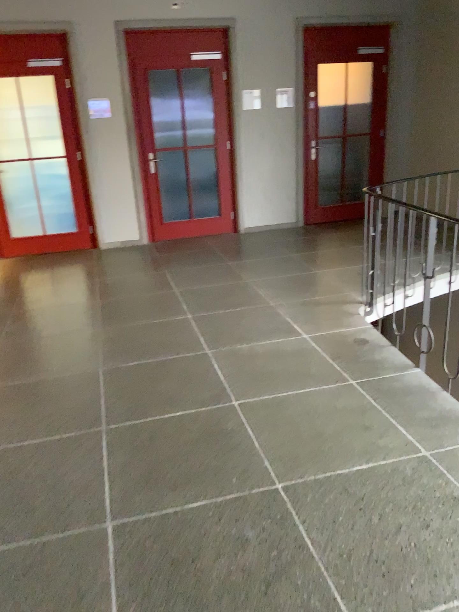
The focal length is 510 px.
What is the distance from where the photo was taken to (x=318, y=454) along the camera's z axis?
227 centimetres

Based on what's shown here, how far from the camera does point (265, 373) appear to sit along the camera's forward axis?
3020 mm

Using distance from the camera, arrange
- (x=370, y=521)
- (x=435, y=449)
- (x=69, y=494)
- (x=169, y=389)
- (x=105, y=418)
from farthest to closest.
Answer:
(x=169, y=389) > (x=105, y=418) > (x=435, y=449) > (x=69, y=494) > (x=370, y=521)

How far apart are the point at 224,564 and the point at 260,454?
0.62m

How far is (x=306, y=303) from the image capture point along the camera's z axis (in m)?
4.07

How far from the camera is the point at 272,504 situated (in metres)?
2.00

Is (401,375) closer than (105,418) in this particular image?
No

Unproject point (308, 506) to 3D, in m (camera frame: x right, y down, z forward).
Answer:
(0.31, 0.81, 1.98)

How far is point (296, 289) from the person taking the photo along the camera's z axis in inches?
173

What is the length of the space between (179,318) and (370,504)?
2.24 m

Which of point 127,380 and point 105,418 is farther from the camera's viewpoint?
point 127,380

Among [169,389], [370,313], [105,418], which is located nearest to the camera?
[105,418]

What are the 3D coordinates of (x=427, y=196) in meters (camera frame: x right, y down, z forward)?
(1.61, -0.84, 4.12)

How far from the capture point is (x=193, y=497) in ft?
6.75

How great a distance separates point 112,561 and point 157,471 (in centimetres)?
49

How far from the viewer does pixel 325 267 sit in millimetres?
4961

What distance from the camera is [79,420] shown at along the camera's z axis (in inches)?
103

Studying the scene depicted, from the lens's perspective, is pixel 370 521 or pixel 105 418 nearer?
pixel 370 521

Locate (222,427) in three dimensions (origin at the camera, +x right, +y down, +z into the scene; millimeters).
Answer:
(-30, 634, 2510)

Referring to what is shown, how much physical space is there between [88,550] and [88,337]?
2.00 metres

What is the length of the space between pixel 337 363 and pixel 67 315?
221 centimetres

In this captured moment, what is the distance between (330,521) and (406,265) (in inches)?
116

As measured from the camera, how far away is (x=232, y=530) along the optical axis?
1877 millimetres
